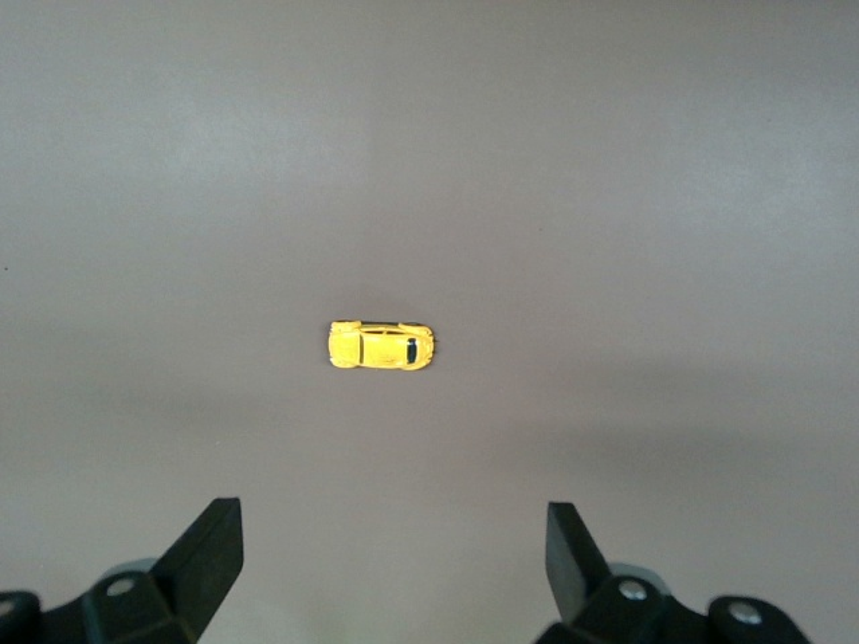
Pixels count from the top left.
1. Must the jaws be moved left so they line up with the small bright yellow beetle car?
Yes.
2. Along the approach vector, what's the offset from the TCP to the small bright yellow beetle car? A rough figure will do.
Approximately 35 cm.
